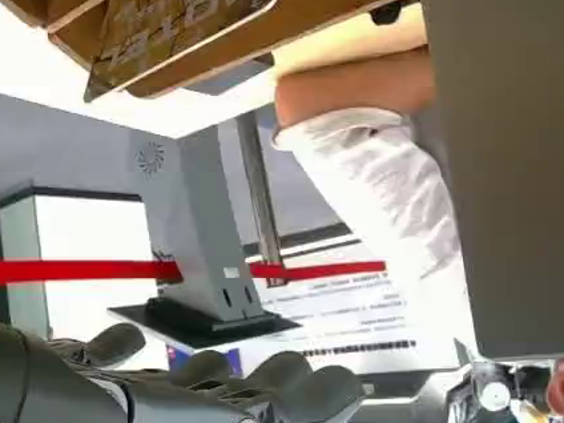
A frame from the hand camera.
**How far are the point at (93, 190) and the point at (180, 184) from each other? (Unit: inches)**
Close to 97.4 inches.

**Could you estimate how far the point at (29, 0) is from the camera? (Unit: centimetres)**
15.9 centimetres from the camera.

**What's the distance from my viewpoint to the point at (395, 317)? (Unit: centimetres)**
Around 723.6 centimetres.

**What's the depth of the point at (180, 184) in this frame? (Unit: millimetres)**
I'd estimate 1473 millimetres.

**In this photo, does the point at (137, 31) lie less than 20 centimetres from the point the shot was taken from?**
yes

